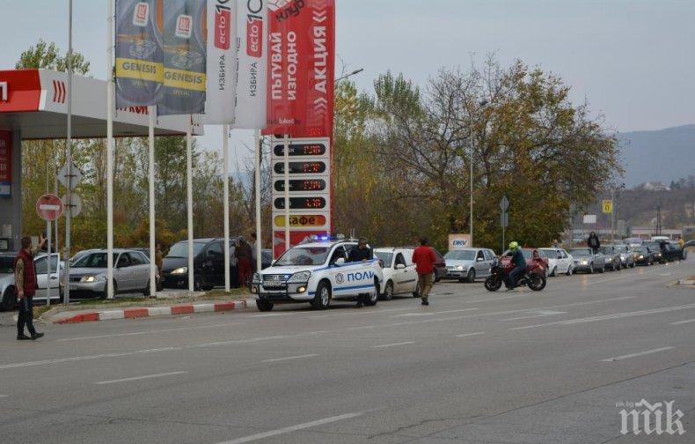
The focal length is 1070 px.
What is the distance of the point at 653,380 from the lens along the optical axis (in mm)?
12508

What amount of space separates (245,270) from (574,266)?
31872mm

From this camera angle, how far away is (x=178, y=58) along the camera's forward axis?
27938 millimetres

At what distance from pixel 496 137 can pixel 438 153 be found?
12.1 feet

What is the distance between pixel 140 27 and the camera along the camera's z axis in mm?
27156

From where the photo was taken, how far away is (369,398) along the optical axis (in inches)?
438

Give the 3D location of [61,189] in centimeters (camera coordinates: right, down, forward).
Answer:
(-1429, -160, 5356)

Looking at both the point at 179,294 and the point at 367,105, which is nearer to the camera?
the point at 179,294

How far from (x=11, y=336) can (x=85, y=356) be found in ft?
16.7

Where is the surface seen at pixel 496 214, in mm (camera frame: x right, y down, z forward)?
(8794, -441, 63312)

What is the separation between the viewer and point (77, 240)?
52.4m

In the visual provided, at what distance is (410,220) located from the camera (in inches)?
2464

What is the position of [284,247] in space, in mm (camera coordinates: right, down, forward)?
(-2027, 808, 34594)

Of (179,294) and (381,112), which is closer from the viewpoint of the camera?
(179,294)

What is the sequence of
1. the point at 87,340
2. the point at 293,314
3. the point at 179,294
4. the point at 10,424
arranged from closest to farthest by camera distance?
1. the point at 10,424
2. the point at 87,340
3. the point at 293,314
4. the point at 179,294

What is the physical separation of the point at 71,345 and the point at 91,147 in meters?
40.8

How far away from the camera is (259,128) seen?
1244 inches

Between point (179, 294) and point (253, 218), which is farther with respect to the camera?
point (253, 218)

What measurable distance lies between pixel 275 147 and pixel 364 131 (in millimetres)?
36436

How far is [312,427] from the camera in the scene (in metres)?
9.37

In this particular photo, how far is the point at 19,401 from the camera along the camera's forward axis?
1104 centimetres

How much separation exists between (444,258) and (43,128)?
19.5 metres

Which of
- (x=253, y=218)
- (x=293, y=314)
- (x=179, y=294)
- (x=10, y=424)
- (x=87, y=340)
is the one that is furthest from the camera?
(x=253, y=218)
